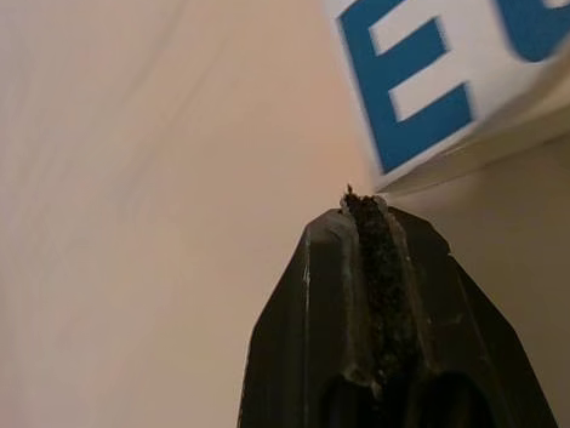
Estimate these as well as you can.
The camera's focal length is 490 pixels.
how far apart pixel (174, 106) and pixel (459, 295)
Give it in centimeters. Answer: Roughly 14.7 cm.
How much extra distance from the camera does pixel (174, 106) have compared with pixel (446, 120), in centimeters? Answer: I'd say 10.4 cm.
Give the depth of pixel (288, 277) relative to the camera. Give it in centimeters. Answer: It's roughly 7.6 cm from the lens.
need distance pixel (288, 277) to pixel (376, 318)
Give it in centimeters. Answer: Close to 1.6 cm.
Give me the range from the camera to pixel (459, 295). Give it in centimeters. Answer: The depth is 6.8 cm.
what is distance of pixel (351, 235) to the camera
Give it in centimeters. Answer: 7.8 cm, roughly.
